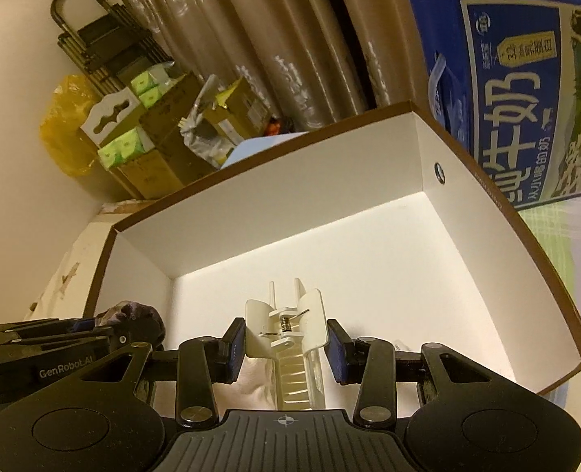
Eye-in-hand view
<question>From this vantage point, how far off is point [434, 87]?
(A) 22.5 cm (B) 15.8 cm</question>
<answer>A</answer>
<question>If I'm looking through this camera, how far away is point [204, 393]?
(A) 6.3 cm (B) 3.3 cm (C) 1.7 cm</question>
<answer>A</answer>
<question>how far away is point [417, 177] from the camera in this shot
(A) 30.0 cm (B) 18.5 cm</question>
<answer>A</answer>
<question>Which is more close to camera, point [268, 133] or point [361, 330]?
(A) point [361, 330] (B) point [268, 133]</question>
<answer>A</answer>
